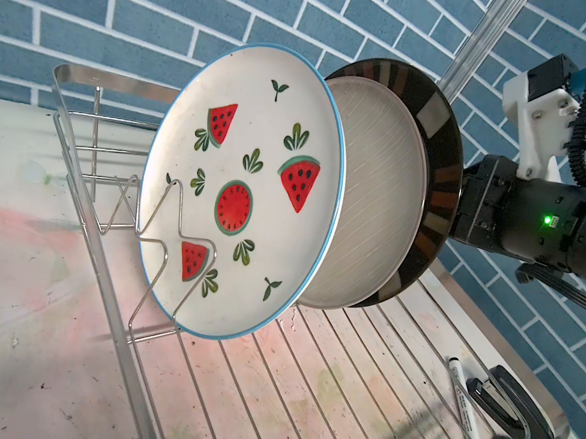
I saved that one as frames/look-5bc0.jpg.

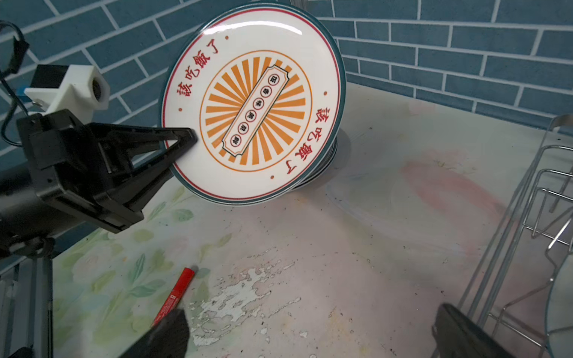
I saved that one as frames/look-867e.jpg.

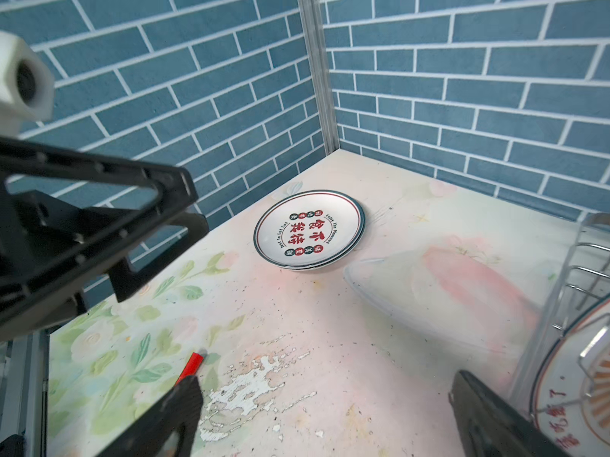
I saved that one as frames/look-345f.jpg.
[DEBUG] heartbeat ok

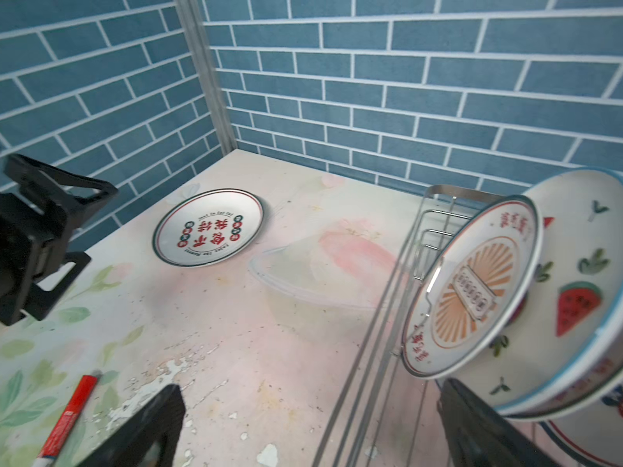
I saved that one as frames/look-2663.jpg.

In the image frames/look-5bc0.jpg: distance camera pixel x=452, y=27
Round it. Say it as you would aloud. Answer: Sixty-two centimetres
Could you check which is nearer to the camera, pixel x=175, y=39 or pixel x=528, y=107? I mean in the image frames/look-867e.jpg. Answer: Pixel x=528, y=107
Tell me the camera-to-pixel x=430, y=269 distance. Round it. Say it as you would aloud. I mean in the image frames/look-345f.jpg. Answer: Thirty-seven centimetres
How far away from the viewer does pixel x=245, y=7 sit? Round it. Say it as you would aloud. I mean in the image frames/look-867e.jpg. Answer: Twenty-five centimetres
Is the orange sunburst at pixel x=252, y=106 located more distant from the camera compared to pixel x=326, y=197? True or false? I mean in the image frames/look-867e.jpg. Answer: False
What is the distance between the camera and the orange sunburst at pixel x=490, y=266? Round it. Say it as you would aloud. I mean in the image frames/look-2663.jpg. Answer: Twenty-four centimetres
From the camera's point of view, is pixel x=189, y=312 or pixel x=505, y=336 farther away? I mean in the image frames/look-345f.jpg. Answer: Pixel x=189, y=312
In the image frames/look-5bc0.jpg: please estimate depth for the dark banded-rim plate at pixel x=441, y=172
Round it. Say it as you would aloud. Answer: Twenty-seven centimetres
